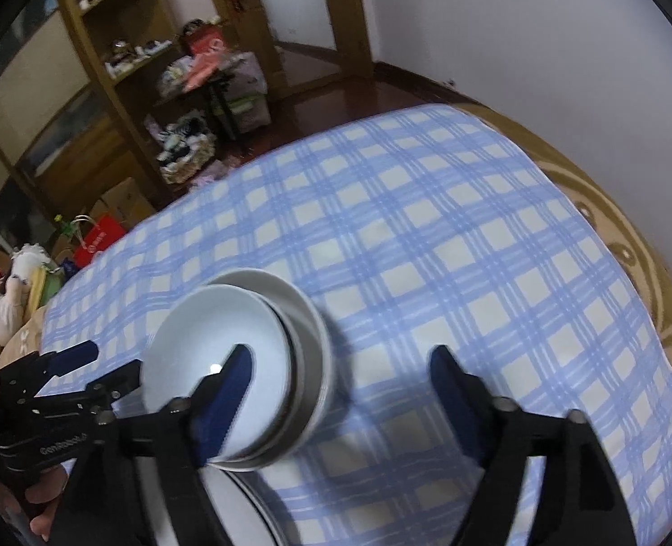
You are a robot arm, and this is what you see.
- pixel 475,193 or pixel 358,100 farther away: Pixel 358,100
- range pixel 163,177 to pixel 251,324: 125.4 centimetres
- pixel 251,324 z distance from camera: 15.5 centimetres
- closer: pixel 160,196 or pixel 346,88: Pixel 160,196
- straight-line distance pixel 358,100 to pixel 317,293: 160.4 centimetres
- pixel 317,293 depth (from camera): 23.4 centimetres
- pixel 163,177 camera depth: 104.7 centimetres
